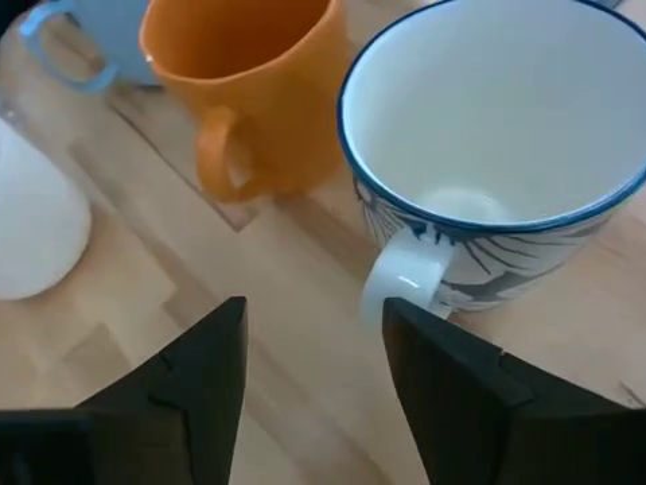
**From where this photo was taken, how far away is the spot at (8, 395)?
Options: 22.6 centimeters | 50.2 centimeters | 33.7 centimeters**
22.6 centimeters

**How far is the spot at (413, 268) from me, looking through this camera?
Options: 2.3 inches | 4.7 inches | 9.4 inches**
4.7 inches

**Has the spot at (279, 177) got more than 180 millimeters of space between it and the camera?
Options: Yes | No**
Yes

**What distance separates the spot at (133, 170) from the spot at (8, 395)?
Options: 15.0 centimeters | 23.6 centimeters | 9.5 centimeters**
15.0 centimeters

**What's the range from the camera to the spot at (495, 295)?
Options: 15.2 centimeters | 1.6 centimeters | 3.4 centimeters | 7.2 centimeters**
15.2 centimeters

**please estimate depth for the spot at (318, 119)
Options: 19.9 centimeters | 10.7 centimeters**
19.9 centimeters

